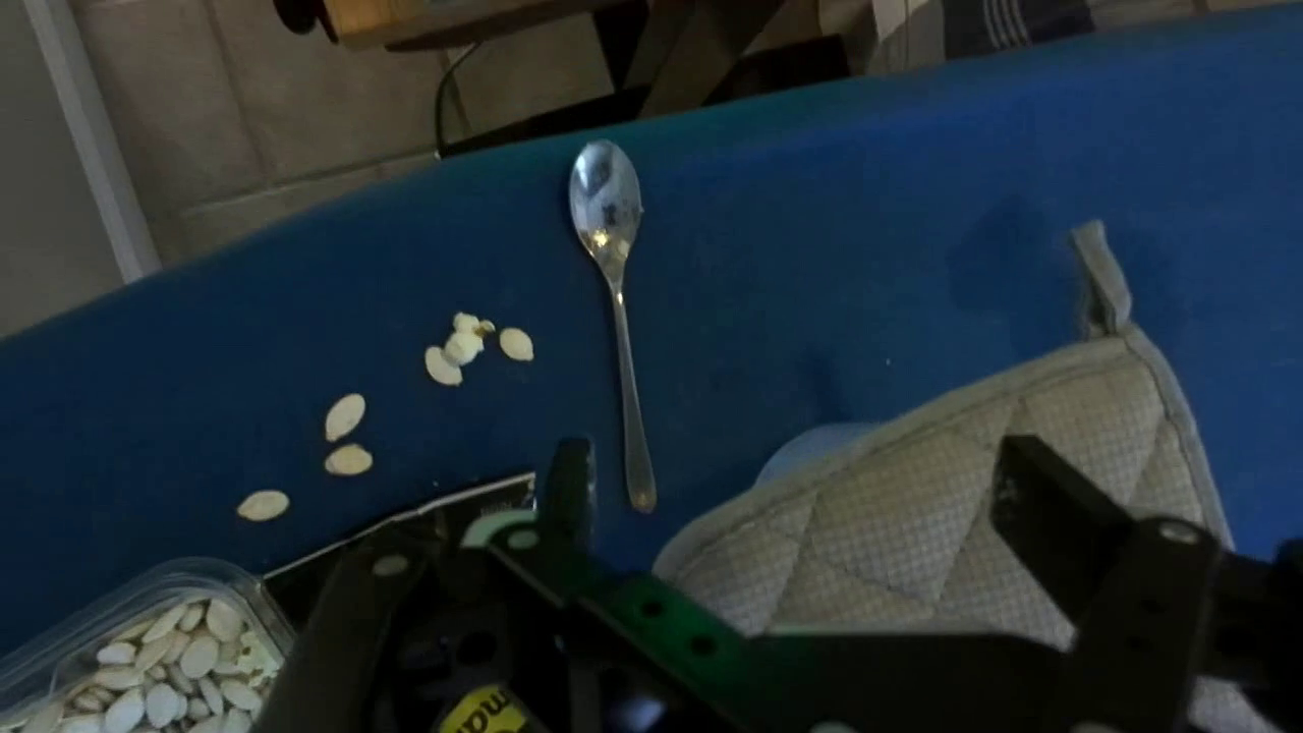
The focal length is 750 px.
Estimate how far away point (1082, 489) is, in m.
0.132
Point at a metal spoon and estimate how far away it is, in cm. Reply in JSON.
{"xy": [623, 331], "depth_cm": 35.5}
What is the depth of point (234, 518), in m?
0.335
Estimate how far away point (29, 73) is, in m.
0.929
